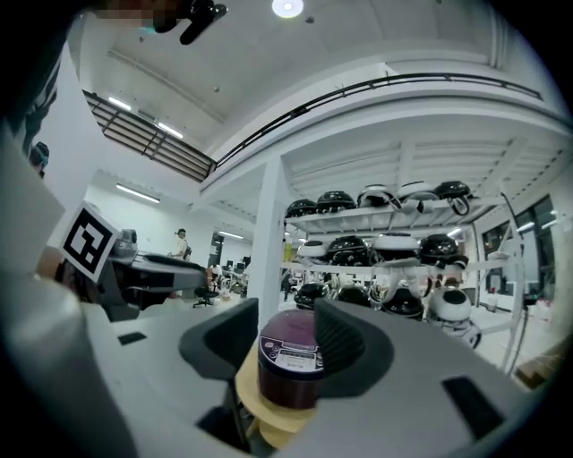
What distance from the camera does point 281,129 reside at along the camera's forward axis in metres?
1.438

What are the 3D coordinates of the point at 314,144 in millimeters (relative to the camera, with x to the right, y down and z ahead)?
(289, -899, 1253)

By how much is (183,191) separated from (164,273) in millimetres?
3789

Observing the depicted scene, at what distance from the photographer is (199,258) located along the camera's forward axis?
3.830 m

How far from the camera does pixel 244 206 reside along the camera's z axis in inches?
140.23

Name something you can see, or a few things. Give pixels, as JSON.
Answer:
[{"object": "table", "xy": [268, 403]}]

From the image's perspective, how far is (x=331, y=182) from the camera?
2.226m

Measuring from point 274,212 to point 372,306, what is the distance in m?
1.164

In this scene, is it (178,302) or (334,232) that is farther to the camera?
(178,302)

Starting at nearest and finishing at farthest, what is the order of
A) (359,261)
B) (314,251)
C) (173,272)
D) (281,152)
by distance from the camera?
(173,272) → (359,261) → (314,251) → (281,152)

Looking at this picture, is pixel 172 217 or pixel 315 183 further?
pixel 172 217

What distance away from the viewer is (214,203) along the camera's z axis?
10.391ft

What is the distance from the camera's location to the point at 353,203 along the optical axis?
1.058 m

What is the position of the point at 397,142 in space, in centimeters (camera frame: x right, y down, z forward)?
(135.0, -107.2, 119.2)

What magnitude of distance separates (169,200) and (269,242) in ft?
12.873

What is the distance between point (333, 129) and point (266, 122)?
119.49 inches

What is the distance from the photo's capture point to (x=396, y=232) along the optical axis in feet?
3.845

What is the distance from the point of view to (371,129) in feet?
3.121
